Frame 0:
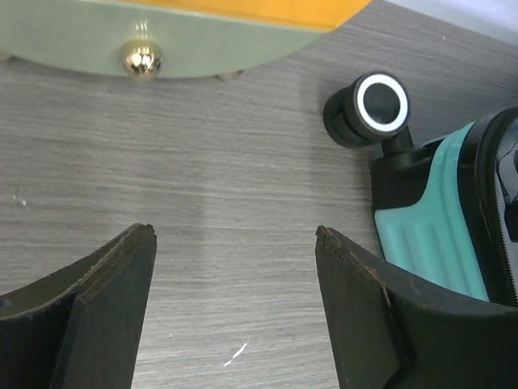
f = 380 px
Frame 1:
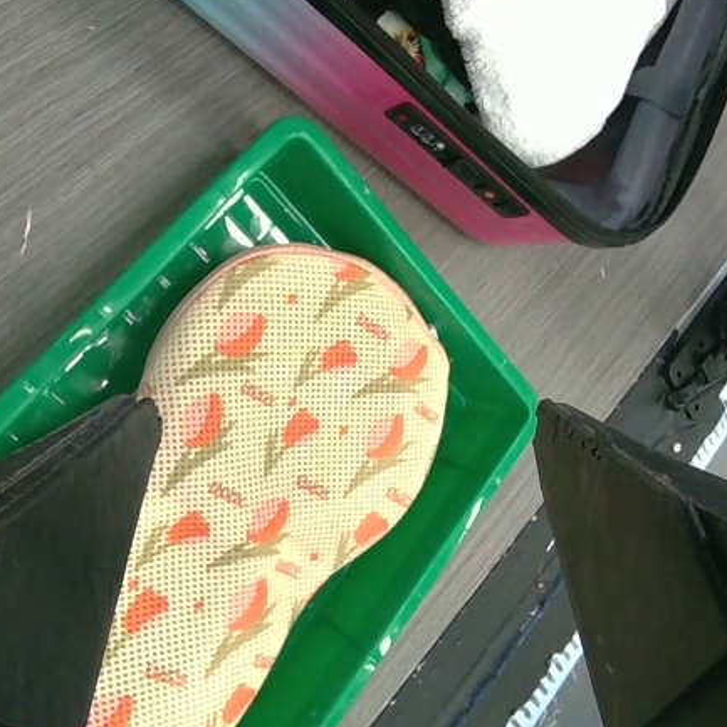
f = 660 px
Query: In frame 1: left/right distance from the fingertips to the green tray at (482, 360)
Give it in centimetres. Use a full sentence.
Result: The lateral move that lines the hand up with the green tray at (482, 360) is 8.1 centimeters to the right.
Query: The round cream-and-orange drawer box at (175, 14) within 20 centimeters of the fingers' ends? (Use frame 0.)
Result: Yes
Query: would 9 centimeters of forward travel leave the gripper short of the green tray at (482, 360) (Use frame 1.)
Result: Yes
